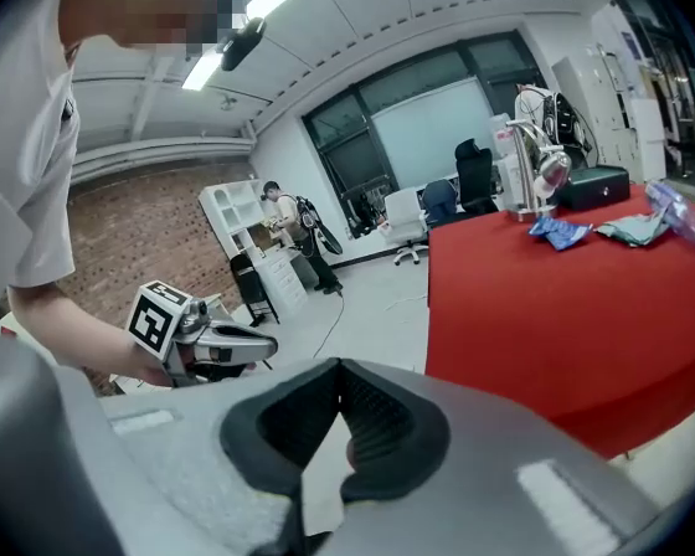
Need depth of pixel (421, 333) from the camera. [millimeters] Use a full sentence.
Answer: From the viewpoint of this photo, pixel (421, 333) is 1232 millimeters away.
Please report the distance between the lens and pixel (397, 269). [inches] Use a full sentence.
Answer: From the viewpoint of this photo, pixel (397, 269) is 88.2 inches away.
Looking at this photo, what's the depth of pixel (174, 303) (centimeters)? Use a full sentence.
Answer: Measured from the camera, pixel (174, 303) is 17.5 centimeters away.
